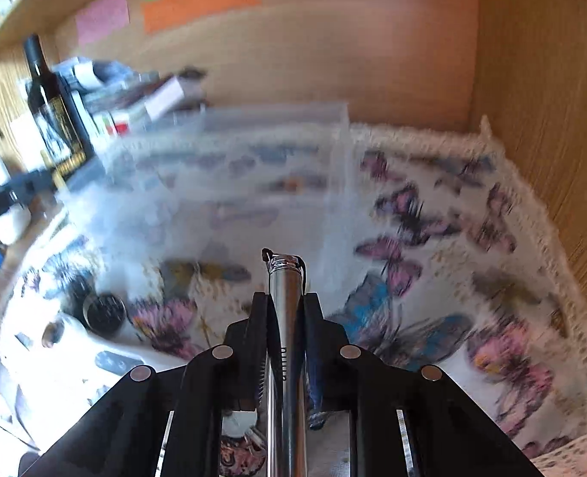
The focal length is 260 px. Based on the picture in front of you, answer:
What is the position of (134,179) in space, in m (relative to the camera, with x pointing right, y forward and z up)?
(-0.214, 0.306, 0.081)

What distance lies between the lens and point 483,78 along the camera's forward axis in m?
0.25

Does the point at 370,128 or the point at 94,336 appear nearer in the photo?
the point at 94,336

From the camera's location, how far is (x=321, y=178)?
272 mm

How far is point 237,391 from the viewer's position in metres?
0.06

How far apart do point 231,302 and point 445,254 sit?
0.17 m

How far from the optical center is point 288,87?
0.36m

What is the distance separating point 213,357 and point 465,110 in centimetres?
45.4

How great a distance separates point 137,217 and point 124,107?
0.19 m

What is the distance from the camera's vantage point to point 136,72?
0.34 m

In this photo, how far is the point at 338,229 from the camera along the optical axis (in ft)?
0.71

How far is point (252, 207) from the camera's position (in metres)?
0.24

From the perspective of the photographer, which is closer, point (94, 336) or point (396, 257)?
point (94, 336)

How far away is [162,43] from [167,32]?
23 millimetres

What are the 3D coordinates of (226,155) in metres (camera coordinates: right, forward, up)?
(-0.086, 0.325, 0.108)

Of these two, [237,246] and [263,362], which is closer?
[263,362]

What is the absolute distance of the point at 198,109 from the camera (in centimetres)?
36.0
